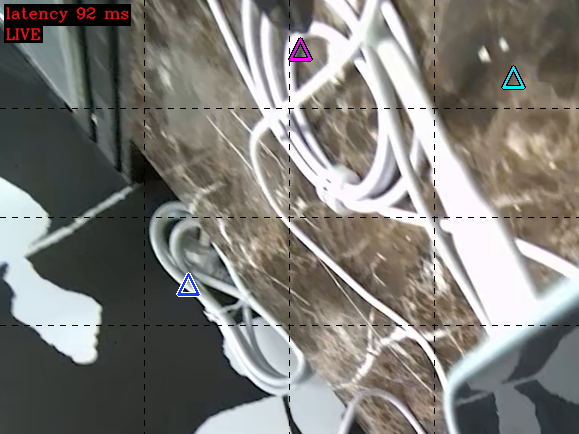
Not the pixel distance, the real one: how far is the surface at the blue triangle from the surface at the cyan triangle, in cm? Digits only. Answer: 36.1
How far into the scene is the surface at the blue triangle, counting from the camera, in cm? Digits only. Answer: 46.6
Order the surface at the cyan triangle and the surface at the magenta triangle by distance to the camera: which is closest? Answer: surface at the cyan triangle
